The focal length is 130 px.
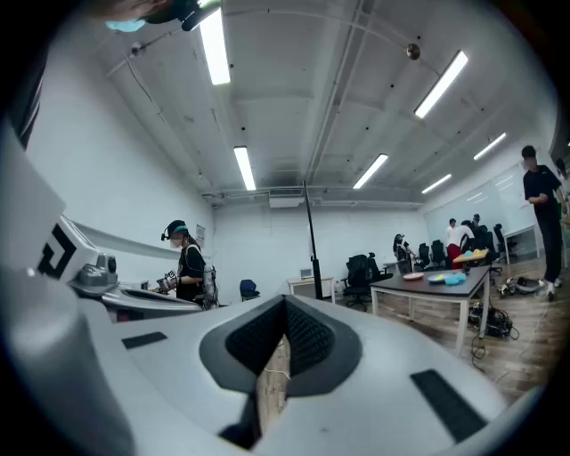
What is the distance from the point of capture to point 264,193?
3.425m

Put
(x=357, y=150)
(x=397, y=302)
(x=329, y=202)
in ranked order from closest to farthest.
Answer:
(x=397, y=302) → (x=357, y=150) → (x=329, y=202)

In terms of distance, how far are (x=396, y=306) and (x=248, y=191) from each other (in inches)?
167.59

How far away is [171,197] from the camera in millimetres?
1960

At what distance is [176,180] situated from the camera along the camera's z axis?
6.835 feet

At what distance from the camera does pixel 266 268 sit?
3462 millimetres

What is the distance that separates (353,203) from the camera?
143.74 inches

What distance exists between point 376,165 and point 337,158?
1.138 meters

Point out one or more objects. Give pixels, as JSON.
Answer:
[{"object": "whiteboard", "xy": [508, 198]}]

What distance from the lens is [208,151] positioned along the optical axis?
7.121ft

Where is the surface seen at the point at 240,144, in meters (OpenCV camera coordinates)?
(-0.870, -1.600, 2.251)

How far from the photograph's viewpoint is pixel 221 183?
122.50 inches

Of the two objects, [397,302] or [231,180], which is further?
[231,180]

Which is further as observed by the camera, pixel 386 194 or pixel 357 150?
pixel 386 194

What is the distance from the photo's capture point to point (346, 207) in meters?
3.982

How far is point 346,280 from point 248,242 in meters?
2.637

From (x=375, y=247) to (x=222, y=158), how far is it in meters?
4.746

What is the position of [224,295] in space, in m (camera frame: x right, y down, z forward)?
(-1.644, 1.798, 3.180)
